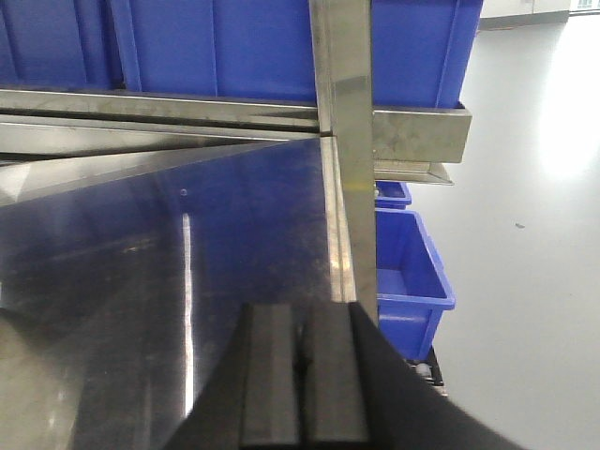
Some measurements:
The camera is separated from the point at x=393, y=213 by 1.26 m.
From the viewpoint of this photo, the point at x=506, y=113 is 2.56 m away.
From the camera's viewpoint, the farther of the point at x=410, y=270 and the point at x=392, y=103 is the point at x=410, y=270.
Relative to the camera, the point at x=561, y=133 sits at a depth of 2.25 m.
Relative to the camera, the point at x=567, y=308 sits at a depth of 1.28 m.
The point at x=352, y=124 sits 0.54 m from the camera.
